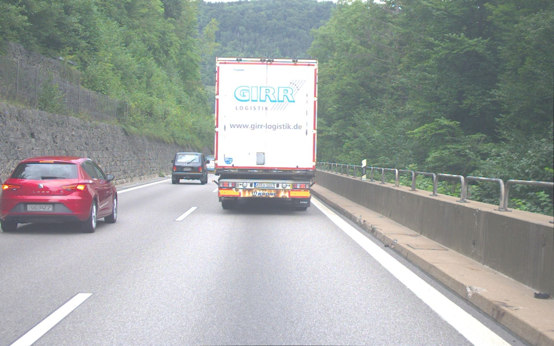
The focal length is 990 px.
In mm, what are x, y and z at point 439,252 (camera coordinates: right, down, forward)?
(2425, 1217, 14543)

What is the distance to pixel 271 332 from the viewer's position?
8.59 m

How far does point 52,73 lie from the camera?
39.7m

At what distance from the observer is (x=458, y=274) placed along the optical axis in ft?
38.8

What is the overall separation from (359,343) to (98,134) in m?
32.8

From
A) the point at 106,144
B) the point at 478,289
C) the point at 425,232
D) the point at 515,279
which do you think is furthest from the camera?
the point at 106,144

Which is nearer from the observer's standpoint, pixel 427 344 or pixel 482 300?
pixel 427 344

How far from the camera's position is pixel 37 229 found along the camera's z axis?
17.1m

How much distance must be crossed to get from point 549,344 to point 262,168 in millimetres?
16867

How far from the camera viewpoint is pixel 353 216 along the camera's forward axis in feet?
81.8

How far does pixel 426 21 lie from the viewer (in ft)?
177

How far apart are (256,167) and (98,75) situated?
29.4m

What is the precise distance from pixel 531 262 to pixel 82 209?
881 cm

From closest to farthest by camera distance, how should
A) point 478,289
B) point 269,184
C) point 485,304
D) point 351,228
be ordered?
point 485,304 → point 478,289 → point 351,228 → point 269,184

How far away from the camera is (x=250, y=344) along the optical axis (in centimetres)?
792

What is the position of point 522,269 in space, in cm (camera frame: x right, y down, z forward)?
(280, 112, 1120)

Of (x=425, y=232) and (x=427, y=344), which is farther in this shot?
(x=425, y=232)

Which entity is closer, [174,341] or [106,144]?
[174,341]

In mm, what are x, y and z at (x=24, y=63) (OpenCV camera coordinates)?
(-8419, -3520, 33170)

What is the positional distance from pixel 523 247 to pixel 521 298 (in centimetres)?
128

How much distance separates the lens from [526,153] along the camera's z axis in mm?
32158

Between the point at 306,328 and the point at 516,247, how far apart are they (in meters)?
3.63

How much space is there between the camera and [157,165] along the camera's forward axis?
190 ft
